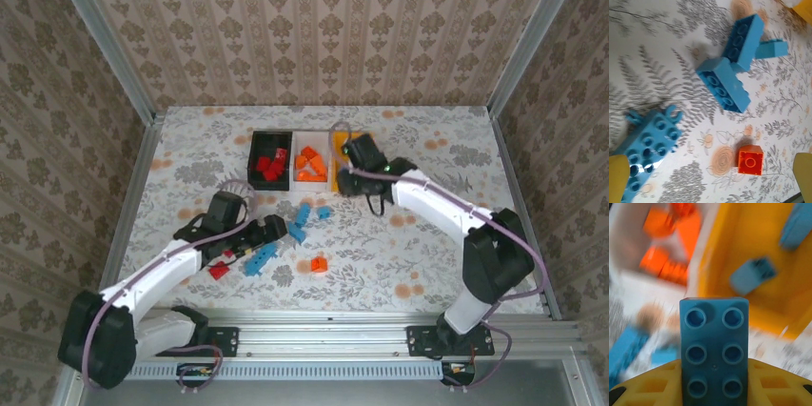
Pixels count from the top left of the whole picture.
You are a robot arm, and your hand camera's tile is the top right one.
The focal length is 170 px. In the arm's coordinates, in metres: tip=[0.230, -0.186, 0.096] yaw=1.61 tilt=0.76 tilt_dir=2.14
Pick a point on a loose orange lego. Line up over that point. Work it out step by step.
Loose orange lego: at (749, 160)
Going straight down, the gripper lands at: (664, 135)
Error right in the image ≈ 0.119 m
Error up in the image ≈ -0.061 m
Image right, in the arm's axes = (cos(yaw), sin(yaw)) = (cos(1.61), sin(1.61)) = (-0.039, 0.999)
Image up, in the arm's axes = (-sin(yaw), cos(yaw)) = (-0.999, -0.039)
Move = error right × image right + error up × image up = 0.119 × (-0.039, 0.999) + (-0.061) × (-0.999, -0.039) = (0.056, 0.121) m
Goal = tip + move = (0.230, -0.186) + (0.056, 0.121) = (0.286, -0.065) m
Distance to move = √(0.056² + 0.121²) = 0.133 m
Lined up to begin with (within 0.02 m)? 0.133 ≥ 0.02, so no
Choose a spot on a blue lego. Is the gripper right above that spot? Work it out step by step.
Blue lego: at (650, 146)
Going straight down, the gripper lands at: (664, 135)
Error right in the image ≈ -0.012 m
Error up in the image ≈ -0.008 m
Image right, in the arm's axes = (cos(yaw), sin(yaw)) = (cos(1.61), sin(1.61)) = (-0.039, 0.999)
Image up, in the arm's axes = (-sin(yaw), cos(yaw)) = (-0.999, -0.039)
Move = error right × image right + error up × image up = -0.012 × (-0.039, 0.999) + (-0.008) × (-0.999, -0.039) = (0.008, -0.012) m
Goal = tip + move = (0.230, -0.186) + (0.008, -0.012) = (0.238, -0.198) m
Distance to move = √(0.008² + (-0.012)²) = 0.014 m
Lined up (within 0.02 m)? 0.014 < 0.02, so yes
